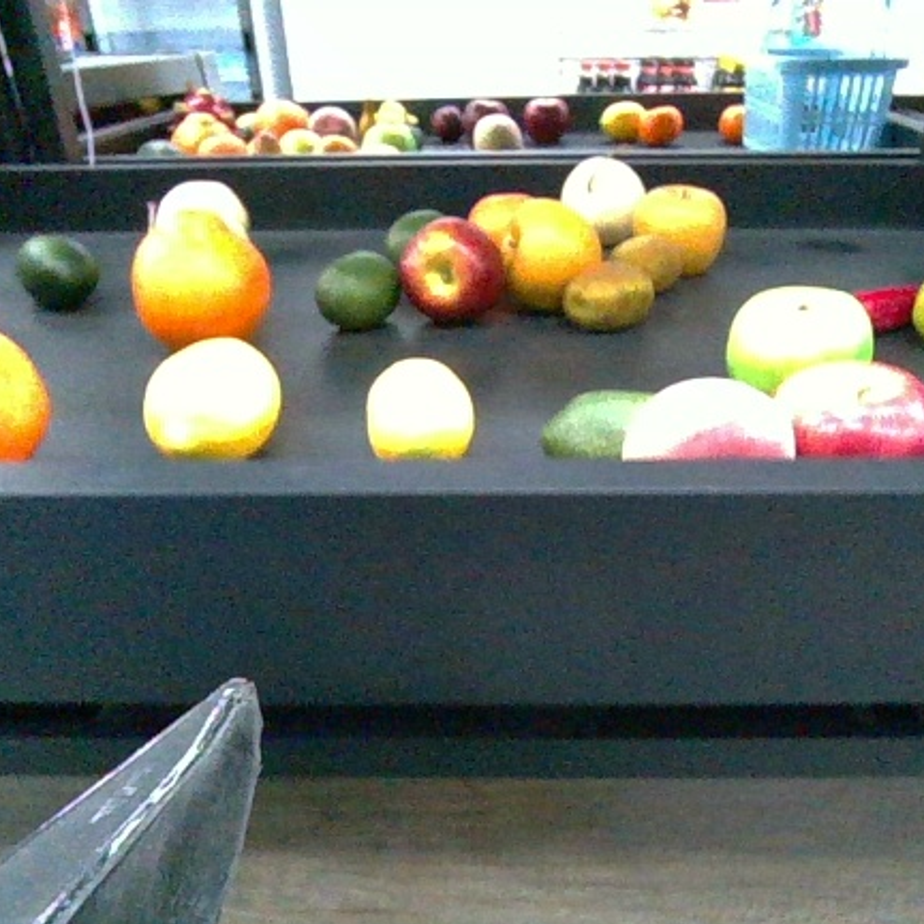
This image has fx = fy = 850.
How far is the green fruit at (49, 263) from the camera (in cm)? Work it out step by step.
Actual size ≈ 6.7 cm
Edge pixels: (26, 240), (84, 298)
Size in the image = √((84 - 26)² + (298 - 240)²) = 82 px
Distance from the camera = focal length × actual size / size in the image = 850 × 6.7 / 82 = 69.5 cm
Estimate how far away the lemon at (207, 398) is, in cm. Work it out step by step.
Actual size ≈ 7.2 cm
Edge pixels: (144, 398), (281, 398)
Size in the image = 281 - 144 = 137 px
Distance from the camera = focal length × actual size / size in the image = 850 × 7.2 / 137 = 44.7 cm
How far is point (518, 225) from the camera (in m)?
0.689
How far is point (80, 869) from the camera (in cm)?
6.8
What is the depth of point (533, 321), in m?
0.681
